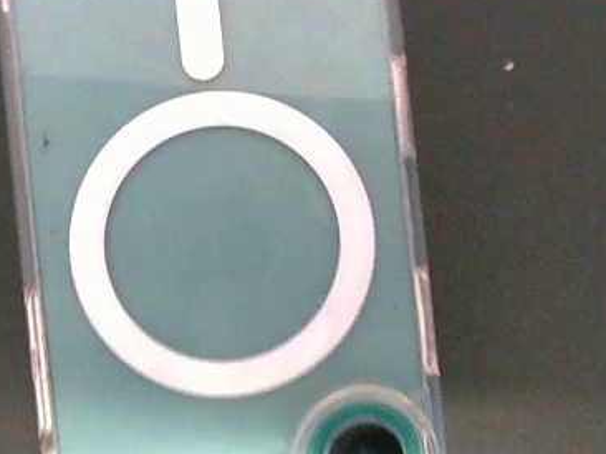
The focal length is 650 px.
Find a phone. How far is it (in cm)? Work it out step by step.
Location: (227, 304)
Opposite edges: (23, 271), (422, 230)
Apparent size = sqrt((422 - 23)^2 + (271 - 230)^2) = 401 px
Real size: about 7.6 cm
Depth = focal length * real size / apparent size = 650 * 7.6 / 401 = 12.3 cm
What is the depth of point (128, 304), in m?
0.120
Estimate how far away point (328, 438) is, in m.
0.119
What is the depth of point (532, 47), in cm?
13.0
